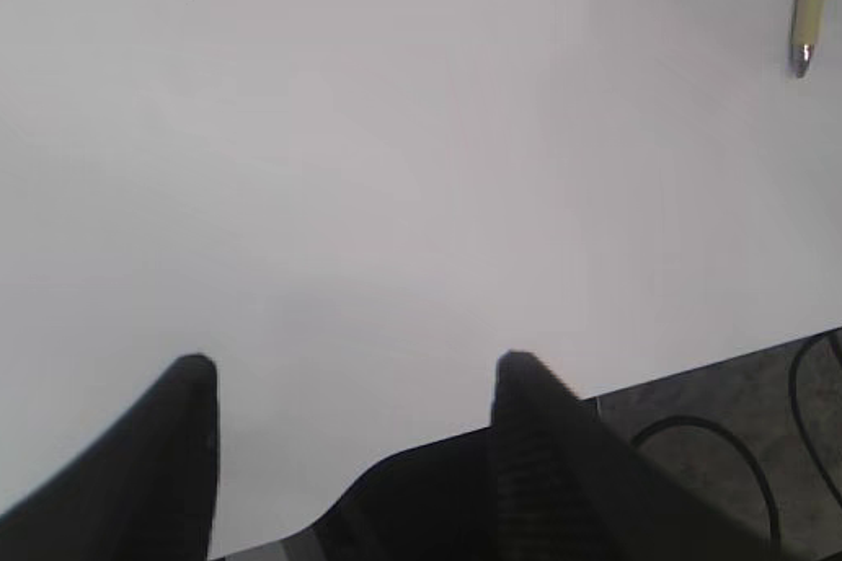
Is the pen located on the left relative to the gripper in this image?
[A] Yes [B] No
[B]
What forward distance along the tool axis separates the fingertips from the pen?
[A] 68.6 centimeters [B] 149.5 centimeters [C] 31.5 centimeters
[C]
